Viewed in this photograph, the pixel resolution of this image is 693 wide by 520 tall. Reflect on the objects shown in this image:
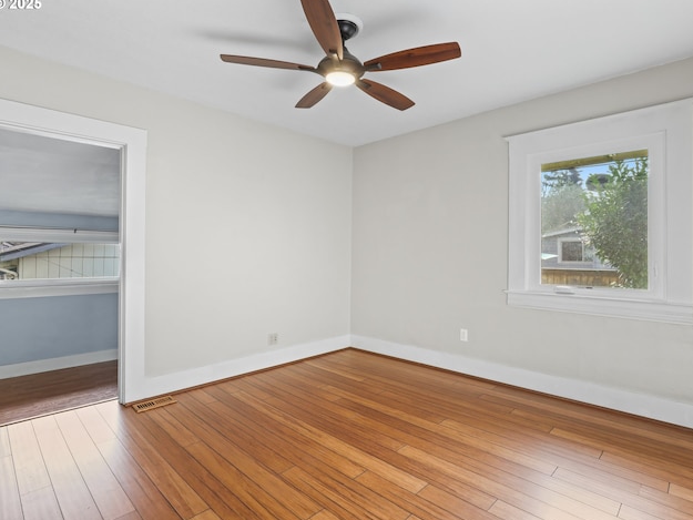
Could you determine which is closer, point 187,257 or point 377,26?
point 377,26

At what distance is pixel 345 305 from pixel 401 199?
1.55m

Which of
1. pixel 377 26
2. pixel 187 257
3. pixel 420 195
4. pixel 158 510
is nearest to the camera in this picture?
pixel 158 510

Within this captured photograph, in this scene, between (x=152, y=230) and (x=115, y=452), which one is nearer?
(x=115, y=452)

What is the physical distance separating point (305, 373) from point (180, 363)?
120cm

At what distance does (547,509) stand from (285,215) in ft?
10.9

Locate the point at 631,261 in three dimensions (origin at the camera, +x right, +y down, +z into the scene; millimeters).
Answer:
(2205, 8, 2827)

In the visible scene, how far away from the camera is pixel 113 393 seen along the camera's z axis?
3.37 m

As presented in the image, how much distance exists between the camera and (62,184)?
4.03 metres

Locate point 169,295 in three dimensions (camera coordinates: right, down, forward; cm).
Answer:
(-156, 31, 319)

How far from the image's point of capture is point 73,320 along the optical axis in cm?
455

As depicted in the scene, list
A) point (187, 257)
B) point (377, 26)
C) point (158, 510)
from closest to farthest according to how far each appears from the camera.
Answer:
point (158, 510), point (377, 26), point (187, 257)

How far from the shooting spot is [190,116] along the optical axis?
3.31 metres

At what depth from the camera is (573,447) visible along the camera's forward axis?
7.55 ft

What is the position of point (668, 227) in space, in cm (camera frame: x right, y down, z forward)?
(231, -23, 262)

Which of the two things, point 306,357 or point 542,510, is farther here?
point 306,357

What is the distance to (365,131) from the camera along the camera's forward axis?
413 centimetres

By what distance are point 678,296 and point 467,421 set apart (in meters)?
1.73

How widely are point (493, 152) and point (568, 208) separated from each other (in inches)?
33.6

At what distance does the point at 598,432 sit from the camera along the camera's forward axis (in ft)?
8.16

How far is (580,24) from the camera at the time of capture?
219 centimetres

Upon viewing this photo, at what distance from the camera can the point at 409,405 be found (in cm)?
295

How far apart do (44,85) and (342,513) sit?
3338 mm
